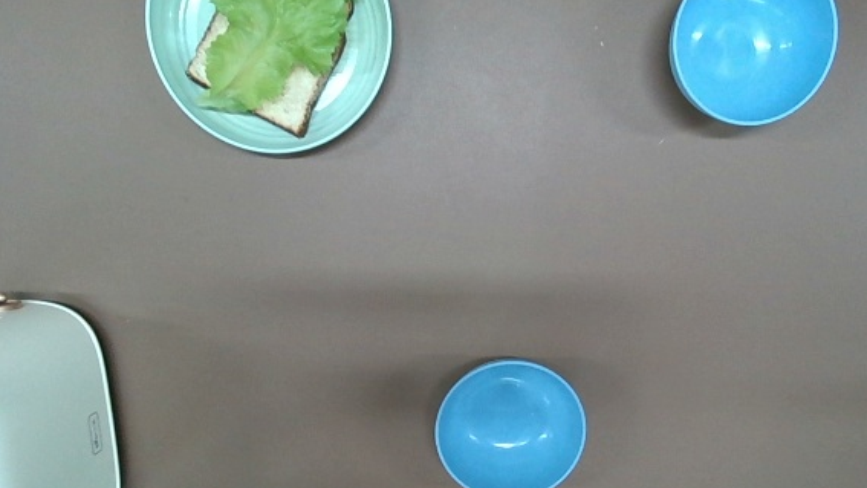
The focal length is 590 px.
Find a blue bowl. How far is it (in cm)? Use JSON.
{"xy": [754, 34], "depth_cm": 51.0}
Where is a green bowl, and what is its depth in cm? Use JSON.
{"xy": [179, 11], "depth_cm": 49.0}
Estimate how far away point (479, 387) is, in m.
0.556
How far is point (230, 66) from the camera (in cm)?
47.7
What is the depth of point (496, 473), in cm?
55.5
